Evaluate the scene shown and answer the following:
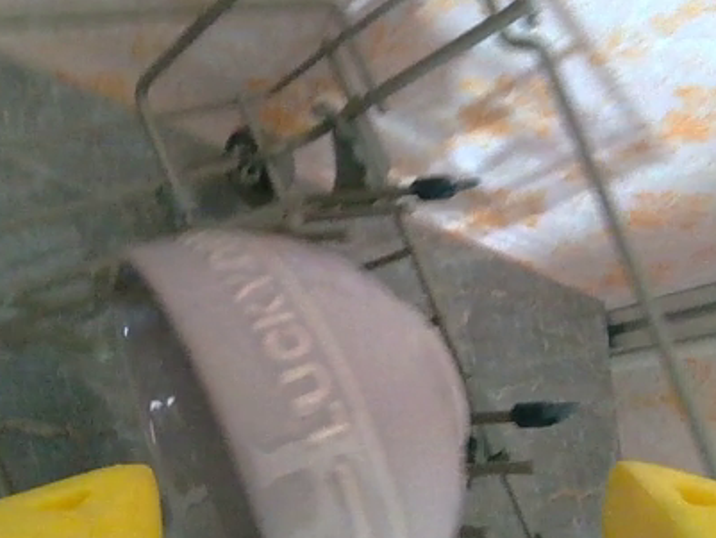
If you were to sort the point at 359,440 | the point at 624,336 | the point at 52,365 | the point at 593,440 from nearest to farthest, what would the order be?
1. the point at 359,440
2. the point at 52,365
3. the point at 593,440
4. the point at 624,336

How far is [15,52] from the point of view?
0.269 m

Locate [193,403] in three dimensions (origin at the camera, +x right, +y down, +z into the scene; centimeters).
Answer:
(-4.9, 4.0, 21.4)

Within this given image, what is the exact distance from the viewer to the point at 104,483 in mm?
85

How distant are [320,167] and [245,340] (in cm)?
21.3

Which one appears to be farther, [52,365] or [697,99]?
[697,99]

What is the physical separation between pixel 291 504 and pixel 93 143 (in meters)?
0.206

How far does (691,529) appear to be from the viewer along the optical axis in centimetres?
7.2

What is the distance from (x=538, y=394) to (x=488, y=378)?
0.049 m

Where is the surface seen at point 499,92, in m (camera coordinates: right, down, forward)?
(0.063, -0.078, 0.303)

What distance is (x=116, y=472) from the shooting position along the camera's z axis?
0.288 feet

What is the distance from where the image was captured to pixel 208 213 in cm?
30.1

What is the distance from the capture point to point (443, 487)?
0.157 m

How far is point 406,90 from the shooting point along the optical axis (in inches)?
11.90

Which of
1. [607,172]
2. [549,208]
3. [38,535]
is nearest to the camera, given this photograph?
[38,535]

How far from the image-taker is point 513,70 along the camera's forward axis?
289mm

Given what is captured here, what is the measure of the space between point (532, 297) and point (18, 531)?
0.416 metres

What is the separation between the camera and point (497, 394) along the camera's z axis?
1.349 ft

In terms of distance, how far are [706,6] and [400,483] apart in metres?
0.215

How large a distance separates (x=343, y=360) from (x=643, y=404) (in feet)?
1.518

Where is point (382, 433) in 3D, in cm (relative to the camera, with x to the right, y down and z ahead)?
(0.5, 3.2, 13.9)

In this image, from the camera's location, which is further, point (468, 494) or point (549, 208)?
point (549, 208)

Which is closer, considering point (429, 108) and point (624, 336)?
point (429, 108)
